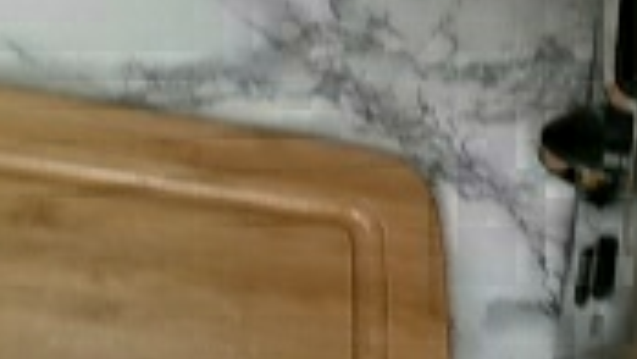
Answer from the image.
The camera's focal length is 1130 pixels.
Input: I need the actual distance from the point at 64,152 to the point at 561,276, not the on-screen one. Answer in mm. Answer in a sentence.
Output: The distance of the point at 64,152 from the point at 561,276 is about 145 mm.
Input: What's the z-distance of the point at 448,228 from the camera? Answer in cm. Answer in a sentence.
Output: From where the picture was taken, the point at 448,228 is about 33.5 cm away.
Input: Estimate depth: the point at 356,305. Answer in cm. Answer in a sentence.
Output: The depth of the point at 356,305 is 31.1 cm.
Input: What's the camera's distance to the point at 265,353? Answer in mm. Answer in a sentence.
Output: The distance between the lens and the point at 265,353 is 305 mm.
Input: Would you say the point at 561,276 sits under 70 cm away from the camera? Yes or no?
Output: Yes.
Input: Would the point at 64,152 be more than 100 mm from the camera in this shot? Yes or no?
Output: Yes.
